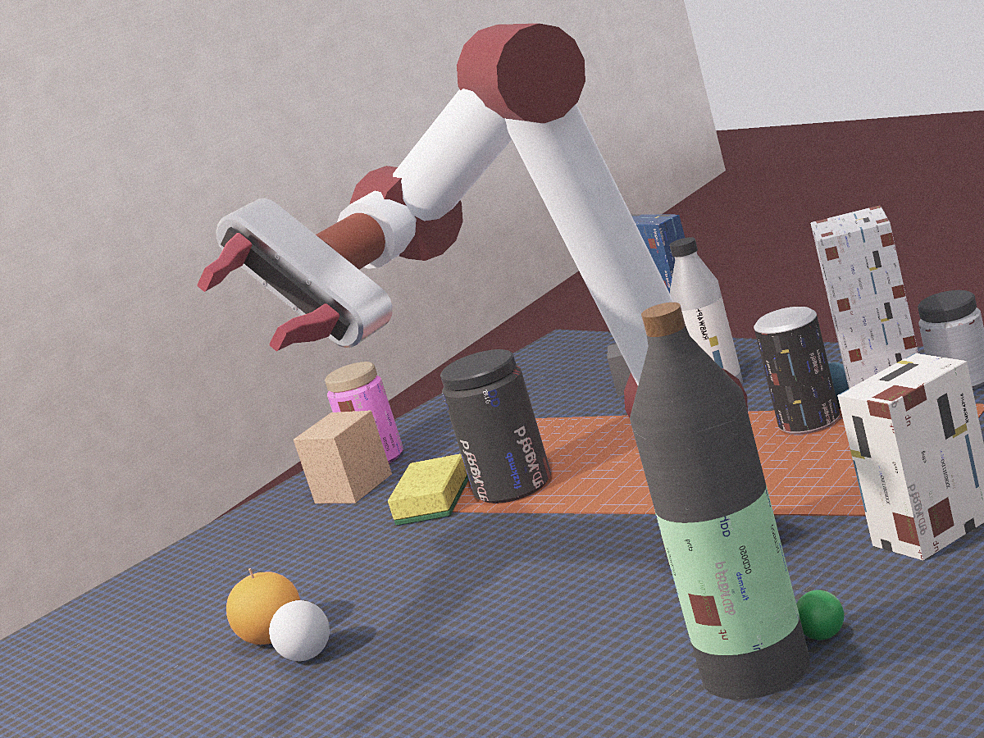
**Check whether the distance from the camera to the can at (x=797, y=370) exceeds 80 cm. Reply YES or NO.**
YES

**What's the camera's distance to the box at (x=864, y=292)? Give it in cm.**
It's roughly 169 cm from the lens.

**Report the depth value at the jar at (x=495, y=426). Give it in cm.**
The depth is 179 cm.

**depth of the point at (x=252, y=291)
Give it in cm.**
It's roughly 482 cm from the lens.

**Does the camera see the point at (x=913, y=568) at a greater distance than the point at (x=622, y=389)? Reply YES or NO.**
NO

